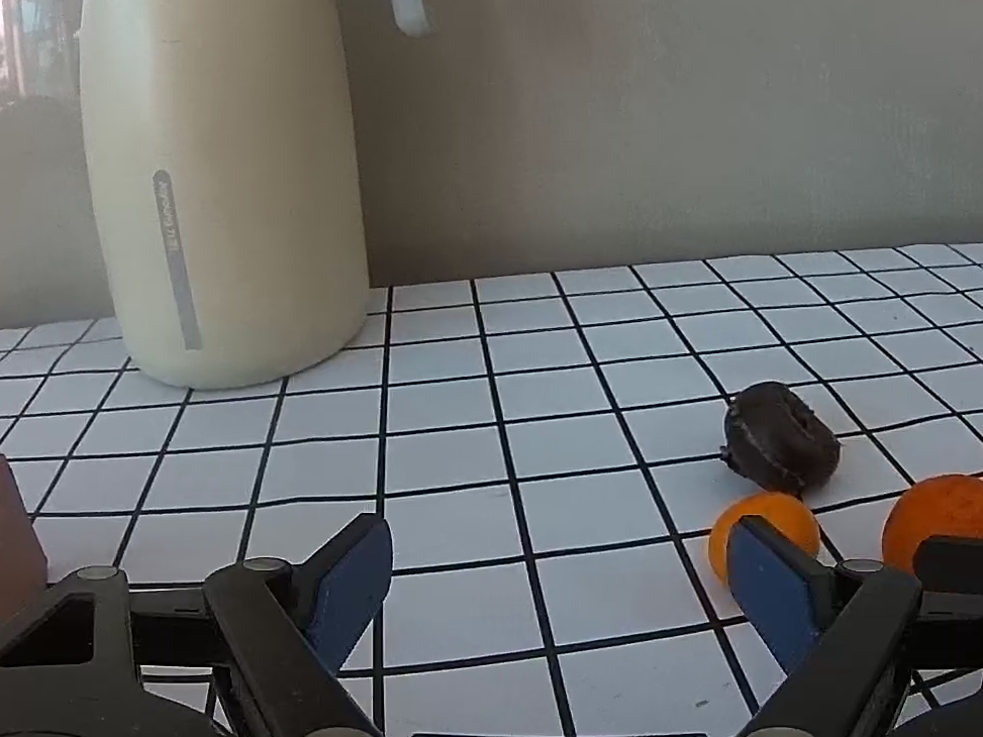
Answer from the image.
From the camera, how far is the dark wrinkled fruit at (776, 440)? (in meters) The camera is 0.239 meters from the dark wrinkled fruit at (776, 440).
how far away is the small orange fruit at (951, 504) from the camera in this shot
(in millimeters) The camera is 190 millimeters from the small orange fruit at (951, 504).
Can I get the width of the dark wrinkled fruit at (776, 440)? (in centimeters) Best guess: 4.2 centimeters.
